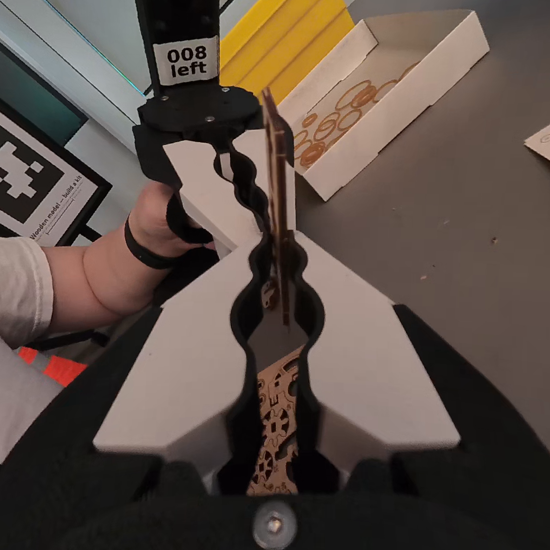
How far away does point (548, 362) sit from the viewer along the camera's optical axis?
0.473ft

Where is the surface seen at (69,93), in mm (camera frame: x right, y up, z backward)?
(-1282, 1137, -2322)

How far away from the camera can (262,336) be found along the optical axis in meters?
0.270

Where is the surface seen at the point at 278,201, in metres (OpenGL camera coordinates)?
(0.001, 0.026, -0.132)

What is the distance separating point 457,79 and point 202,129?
0.672ft

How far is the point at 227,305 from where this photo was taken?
0.096m

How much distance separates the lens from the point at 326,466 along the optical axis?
17.9 cm

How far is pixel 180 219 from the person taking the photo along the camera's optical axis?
241 mm

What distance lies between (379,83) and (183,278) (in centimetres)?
27.6

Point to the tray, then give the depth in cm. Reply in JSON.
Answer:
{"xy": [380, 104], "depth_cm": 27.7}

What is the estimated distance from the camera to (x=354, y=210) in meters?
0.281

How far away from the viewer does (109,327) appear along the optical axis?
2227 mm

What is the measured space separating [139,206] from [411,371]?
256 mm

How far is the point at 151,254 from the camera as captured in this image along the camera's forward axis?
1.137 ft
